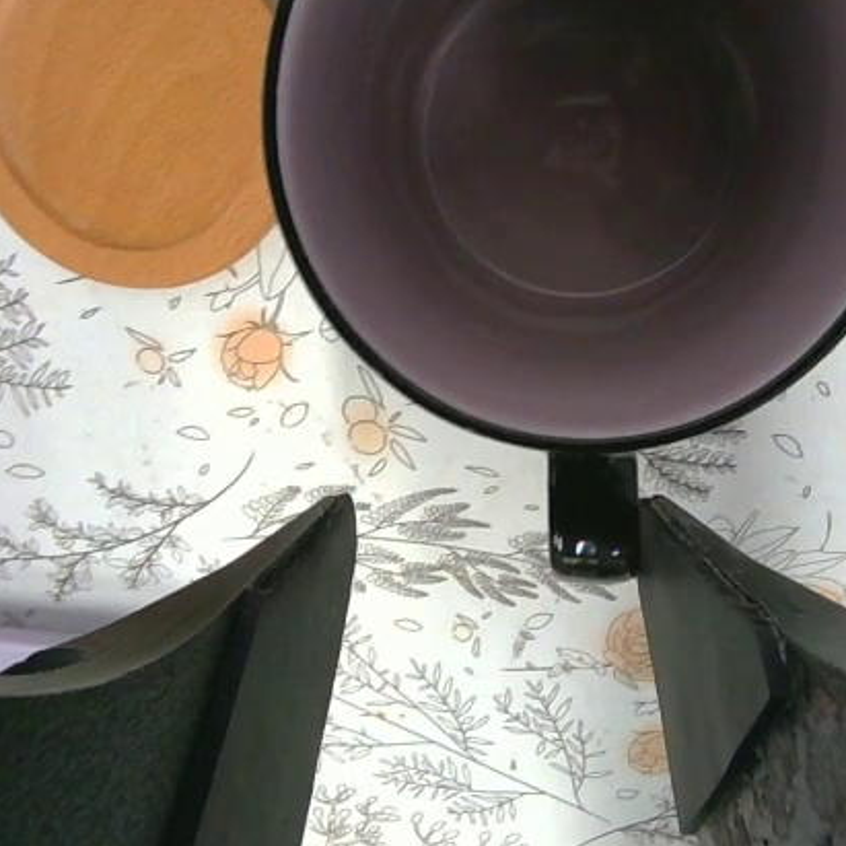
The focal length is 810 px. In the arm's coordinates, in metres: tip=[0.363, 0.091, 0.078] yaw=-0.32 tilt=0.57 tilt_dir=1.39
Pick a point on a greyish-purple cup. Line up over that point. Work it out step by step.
Greyish-purple cup: pixel (597, 157)
Spot straight below the gripper: (519, 399)
Error right in the picture ≈ 0.018 m
Error up in the picture ≈ 0.062 m
Picture right, in the arm's axes = (cos(yaw), sin(yaw)) = (cos(-0.32), sin(-0.32)) = (0.949, -0.315)
Picture up, in the arm's axes = (-sin(yaw), cos(yaw)) = (0.315, 0.949)
Move = error right × picture right + error up × picture up = 0.018 × (0.949, -0.315) + 0.062 × (0.315, 0.949) = (0.037, 0.053) m
Goal = tip + move = (0.363, 0.091) + (0.037, 0.053) = (0.400, 0.144) m
Length of the move = √(0.037² + 0.053²) = 0.065 m
Lined up before moving (within 0.02 m)? 0.065 ≥ 0.02, so no
